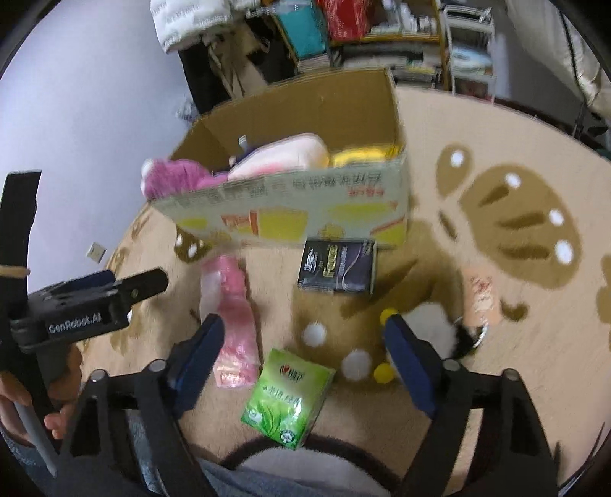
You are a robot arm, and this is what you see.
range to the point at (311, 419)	14.8 cm.
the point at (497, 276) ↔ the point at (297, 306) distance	18.9 cm.
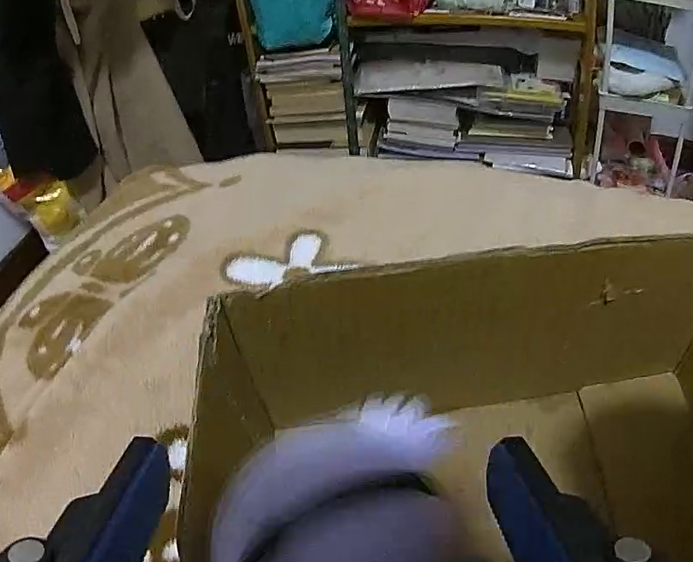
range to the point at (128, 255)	43.6 cm.
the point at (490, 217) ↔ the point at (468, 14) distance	66.2 cm.
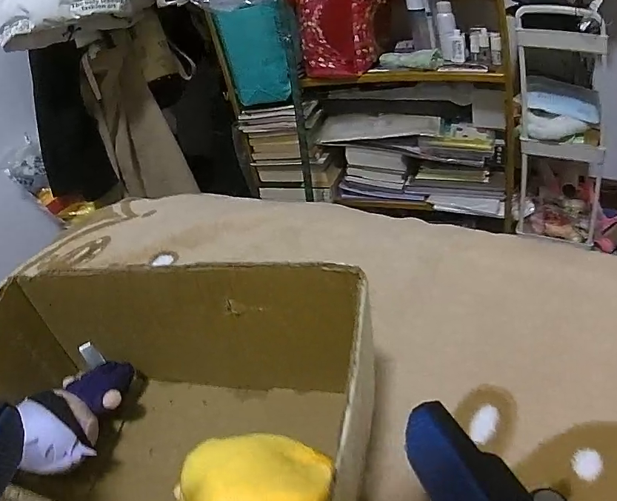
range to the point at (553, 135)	82.7 cm.
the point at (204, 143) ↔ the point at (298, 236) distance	87.2 cm.
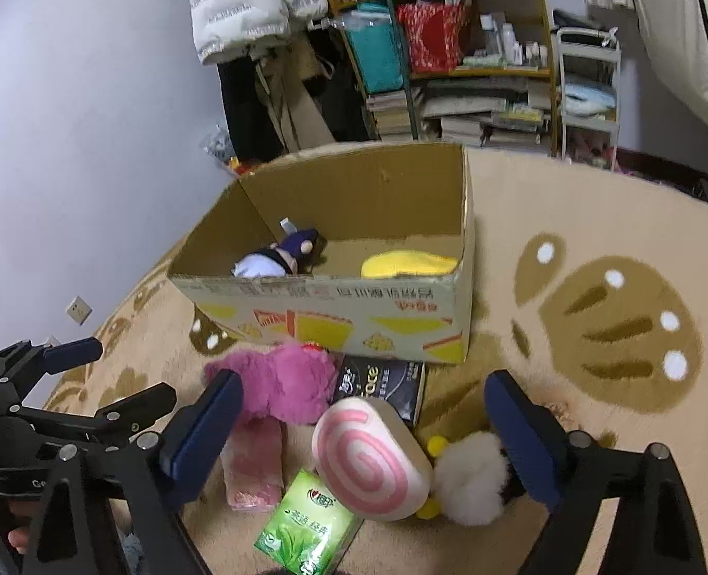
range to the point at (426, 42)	78.0 cm.
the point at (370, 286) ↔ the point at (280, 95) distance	114.1 cm.
